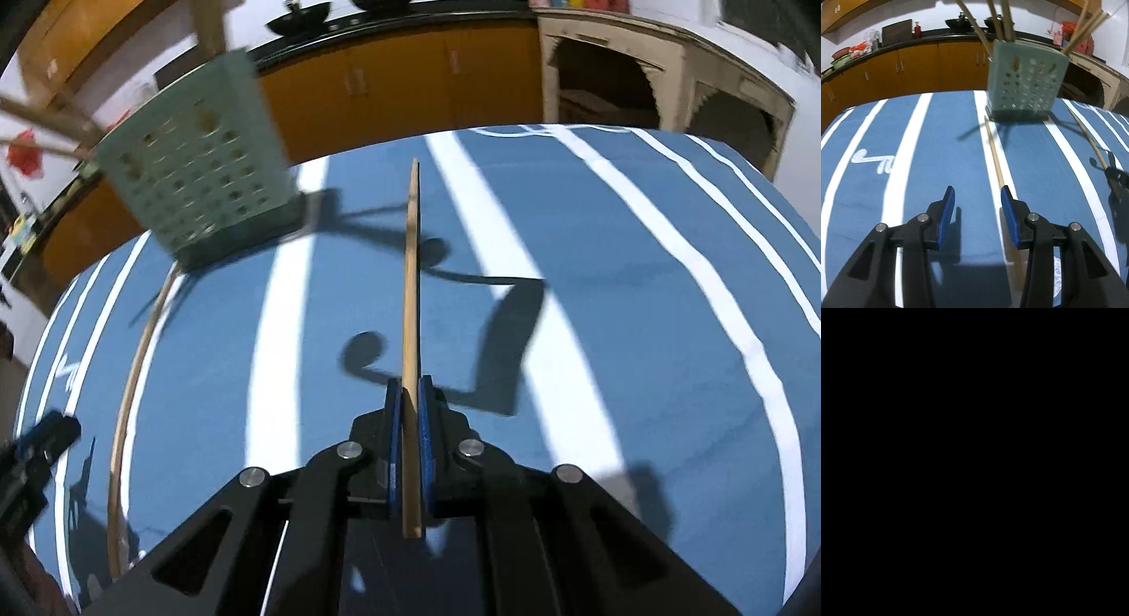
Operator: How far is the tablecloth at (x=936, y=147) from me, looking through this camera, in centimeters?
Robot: 21.3 cm
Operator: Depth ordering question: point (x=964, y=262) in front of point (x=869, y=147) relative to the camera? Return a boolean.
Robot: true
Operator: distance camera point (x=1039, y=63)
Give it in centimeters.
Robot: 17.7 cm
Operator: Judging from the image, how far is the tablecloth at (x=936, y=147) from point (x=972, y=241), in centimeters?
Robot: 14.1 cm
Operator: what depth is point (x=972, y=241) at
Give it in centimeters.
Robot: 12.6 cm
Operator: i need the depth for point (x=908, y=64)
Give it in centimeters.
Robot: 106.1 cm
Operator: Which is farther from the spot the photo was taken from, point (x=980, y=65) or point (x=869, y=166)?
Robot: point (x=980, y=65)
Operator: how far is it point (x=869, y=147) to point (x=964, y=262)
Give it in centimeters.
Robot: 23.3 cm
